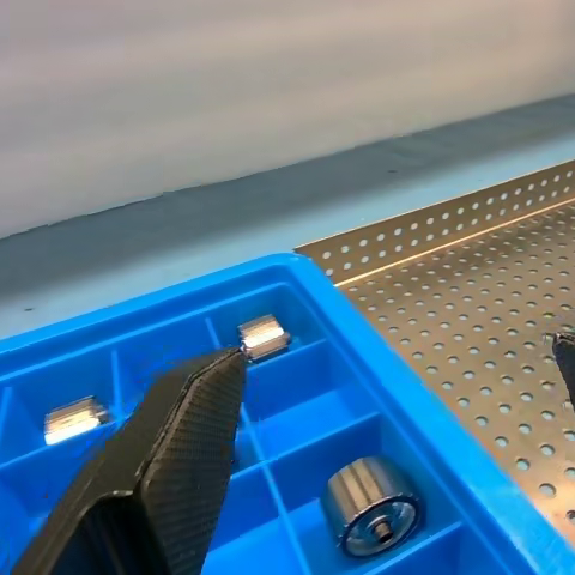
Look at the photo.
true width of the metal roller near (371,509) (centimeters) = 3.2
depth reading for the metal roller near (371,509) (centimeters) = 16.2
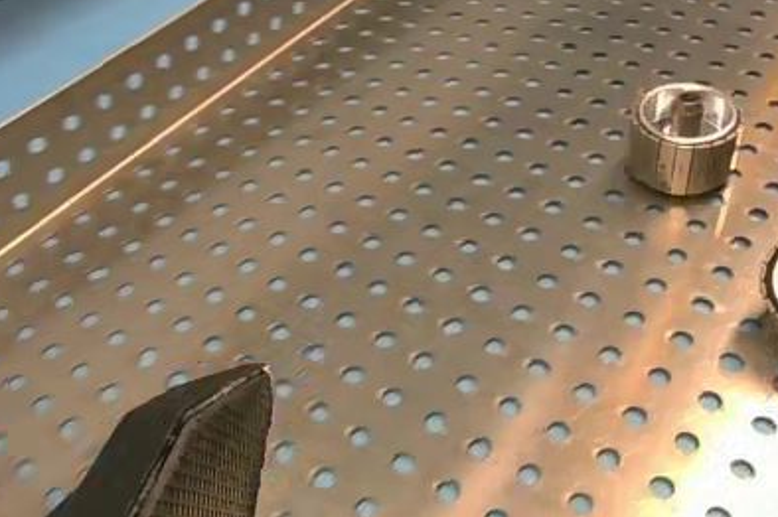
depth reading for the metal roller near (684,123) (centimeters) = 26.6
